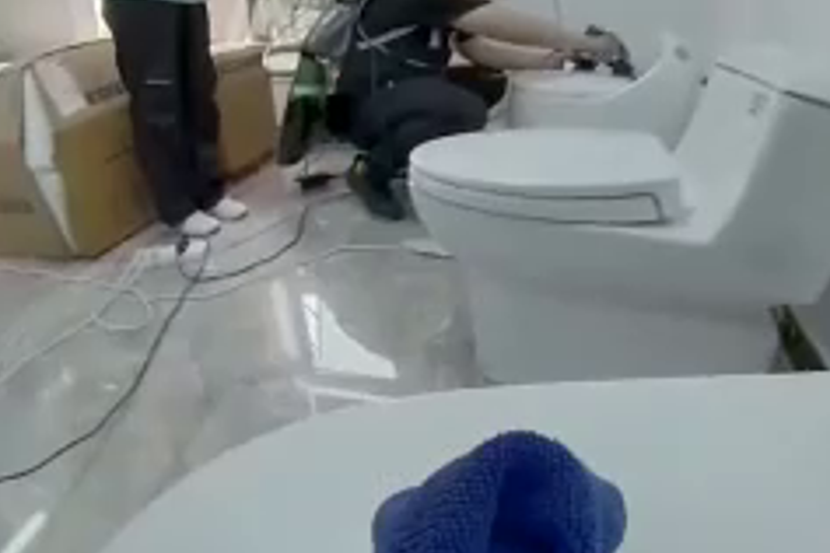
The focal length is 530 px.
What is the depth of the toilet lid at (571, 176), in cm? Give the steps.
Physical size ≈ 42.8 cm
Opposite edges: (411, 176), (677, 176)
Size in the image = 677 - 411 = 266 px
Distance = focal length × physical size / size in the image = 530 × 42.8 / 266 = 85.3 cm
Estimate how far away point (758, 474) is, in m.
0.266
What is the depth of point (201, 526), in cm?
24.4
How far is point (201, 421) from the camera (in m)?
0.962
